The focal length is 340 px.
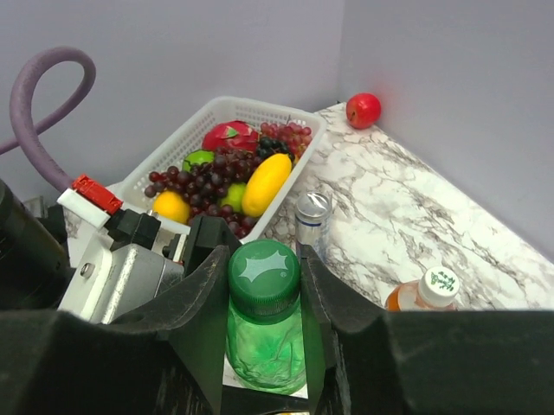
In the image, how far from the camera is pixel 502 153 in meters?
0.561

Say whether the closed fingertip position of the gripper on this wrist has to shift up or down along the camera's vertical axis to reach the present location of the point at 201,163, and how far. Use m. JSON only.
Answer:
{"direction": "up", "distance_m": 0.102}

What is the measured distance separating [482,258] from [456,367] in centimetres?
62.0

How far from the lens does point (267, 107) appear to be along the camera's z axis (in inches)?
27.65

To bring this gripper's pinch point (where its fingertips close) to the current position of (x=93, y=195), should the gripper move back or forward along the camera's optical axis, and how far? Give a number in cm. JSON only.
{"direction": "back", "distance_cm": 2.0}

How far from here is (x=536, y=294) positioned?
0.510 meters

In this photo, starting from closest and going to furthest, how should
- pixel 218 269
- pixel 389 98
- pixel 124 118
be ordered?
pixel 218 269
pixel 124 118
pixel 389 98

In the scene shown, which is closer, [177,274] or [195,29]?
[177,274]

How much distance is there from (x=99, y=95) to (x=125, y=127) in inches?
3.17

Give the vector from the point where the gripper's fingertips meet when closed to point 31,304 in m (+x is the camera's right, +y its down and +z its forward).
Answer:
(-0.137, 0.035, 0.044)

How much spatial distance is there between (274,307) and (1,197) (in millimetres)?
143

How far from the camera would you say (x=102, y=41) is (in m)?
0.576

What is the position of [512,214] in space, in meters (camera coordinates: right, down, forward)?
(0.409, 0.010, 0.588)

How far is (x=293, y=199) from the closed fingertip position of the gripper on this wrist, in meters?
0.520

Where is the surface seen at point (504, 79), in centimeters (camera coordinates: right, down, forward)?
(34.1, -19.7, 50.9)

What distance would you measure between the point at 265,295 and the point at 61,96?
2.162 ft

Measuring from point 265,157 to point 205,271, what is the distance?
52.8 cm

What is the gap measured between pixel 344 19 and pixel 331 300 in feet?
2.754

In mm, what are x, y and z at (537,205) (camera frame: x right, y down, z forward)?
(418, -6, 542)

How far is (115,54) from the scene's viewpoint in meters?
0.600

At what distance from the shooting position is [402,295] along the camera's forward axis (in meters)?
0.327

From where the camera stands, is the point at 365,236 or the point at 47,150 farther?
the point at 47,150

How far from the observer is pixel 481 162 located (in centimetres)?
60.4

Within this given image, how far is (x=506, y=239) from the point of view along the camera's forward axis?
1.904ft

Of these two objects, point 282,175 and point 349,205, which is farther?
point 349,205

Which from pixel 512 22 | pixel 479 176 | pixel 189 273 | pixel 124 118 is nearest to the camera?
pixel 189 273

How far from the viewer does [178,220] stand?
1.919 feet
